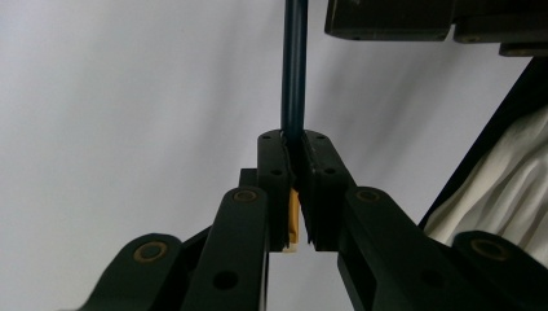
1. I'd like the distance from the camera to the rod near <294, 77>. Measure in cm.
8.7
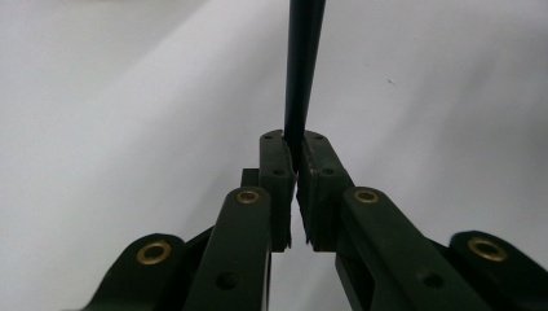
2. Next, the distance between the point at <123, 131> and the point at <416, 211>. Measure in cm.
16.9
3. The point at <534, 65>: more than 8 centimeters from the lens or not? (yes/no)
yes
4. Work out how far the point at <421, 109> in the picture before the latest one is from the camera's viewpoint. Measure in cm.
17.2
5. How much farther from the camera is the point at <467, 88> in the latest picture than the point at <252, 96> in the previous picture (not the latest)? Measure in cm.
2.4
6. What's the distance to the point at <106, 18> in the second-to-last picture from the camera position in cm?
13.9
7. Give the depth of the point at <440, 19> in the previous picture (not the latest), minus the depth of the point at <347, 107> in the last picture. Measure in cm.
-8.9
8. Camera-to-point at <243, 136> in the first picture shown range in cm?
16.3
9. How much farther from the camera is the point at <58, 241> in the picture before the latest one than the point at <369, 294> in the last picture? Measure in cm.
9.8
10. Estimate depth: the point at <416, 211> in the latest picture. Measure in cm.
15.0
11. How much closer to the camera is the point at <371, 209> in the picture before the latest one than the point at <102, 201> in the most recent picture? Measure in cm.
7.5
